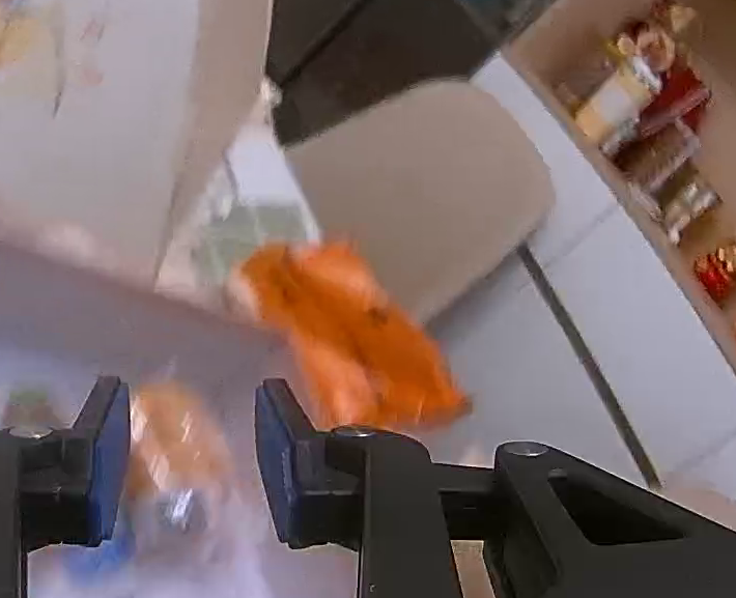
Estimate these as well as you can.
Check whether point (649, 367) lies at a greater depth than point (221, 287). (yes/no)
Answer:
Yes
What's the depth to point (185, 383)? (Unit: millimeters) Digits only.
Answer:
398
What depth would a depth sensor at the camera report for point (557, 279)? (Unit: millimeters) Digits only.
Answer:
1290
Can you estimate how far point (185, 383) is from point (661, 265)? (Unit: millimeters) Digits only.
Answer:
976
